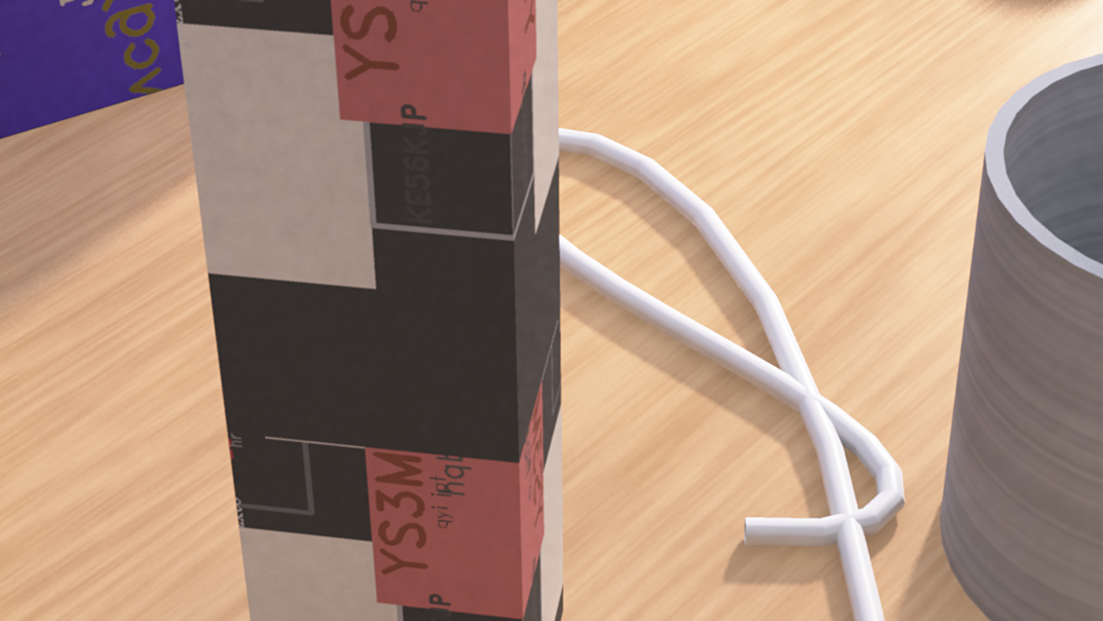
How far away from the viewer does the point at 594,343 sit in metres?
0.480

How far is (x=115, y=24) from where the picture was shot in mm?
541

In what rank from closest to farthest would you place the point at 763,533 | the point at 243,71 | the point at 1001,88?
1. the point at 243,71
2. the point at 763,533
3. the point at 1001,88

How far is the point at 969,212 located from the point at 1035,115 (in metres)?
0.112

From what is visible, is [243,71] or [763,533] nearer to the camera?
[243,71]

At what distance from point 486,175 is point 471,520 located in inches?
2.50

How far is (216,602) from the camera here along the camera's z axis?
42.2cm

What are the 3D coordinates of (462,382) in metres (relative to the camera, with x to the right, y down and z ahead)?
(-0.013, 0.010, 0.341)

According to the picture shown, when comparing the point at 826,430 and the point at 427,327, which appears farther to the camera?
the point at 826,430

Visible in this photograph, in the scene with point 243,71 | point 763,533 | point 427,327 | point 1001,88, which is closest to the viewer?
point 243,71

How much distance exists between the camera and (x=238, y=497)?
36.2cm

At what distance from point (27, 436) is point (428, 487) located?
0.438 ft

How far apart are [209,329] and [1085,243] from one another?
17.7 centimetres

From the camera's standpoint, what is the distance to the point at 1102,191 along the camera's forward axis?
427mm

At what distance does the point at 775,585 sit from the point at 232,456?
11.4cm

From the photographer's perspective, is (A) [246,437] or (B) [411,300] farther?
(A) [246,437]

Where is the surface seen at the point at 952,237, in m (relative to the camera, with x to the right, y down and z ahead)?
(0.086, -0.016, 0.508)

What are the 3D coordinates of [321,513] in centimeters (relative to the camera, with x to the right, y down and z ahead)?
(-3.5, 3.1, 36.1)

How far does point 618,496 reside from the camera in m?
0.443

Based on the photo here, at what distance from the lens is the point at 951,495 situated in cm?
42.2

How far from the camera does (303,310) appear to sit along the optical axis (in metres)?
0.337

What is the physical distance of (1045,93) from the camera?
40.4cm

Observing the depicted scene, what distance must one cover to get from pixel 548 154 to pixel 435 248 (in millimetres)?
31
